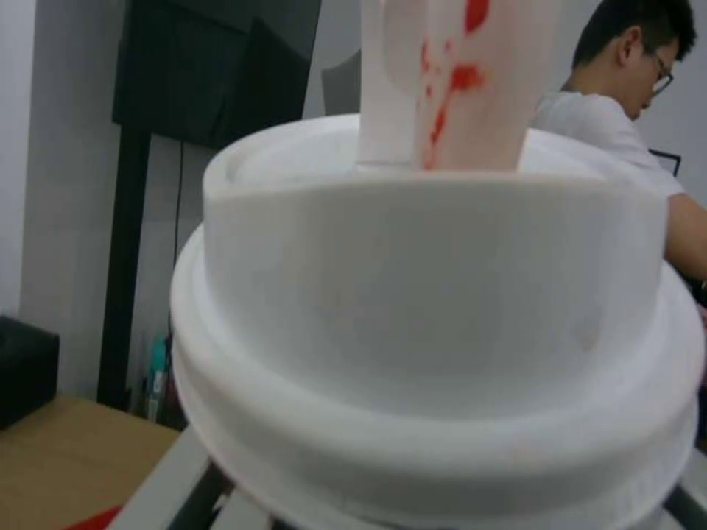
Depth-wise, the point at (x=239, y=45) or the point at (x=184, y=46): which comes first?
Pretty sure it's the point at (x=184, y=46).
What depth would a depth sensor at the camera report for the point at (x=43, y=403), in inches?
It's about 24.5in away.
Please report the distance between the lens and the point at (x=208, y=135). Answer in inches.
32.0in.
Which is further off, the point at (x=660, y=37) or the point at (x=276, y=71)?
I think the point at (x=276, y=71).
Give an estimate of the distance between the point at (x=149, y=325) and the point at (x=276, y=71). Answer in inches.
About 25.9in, straight-line.
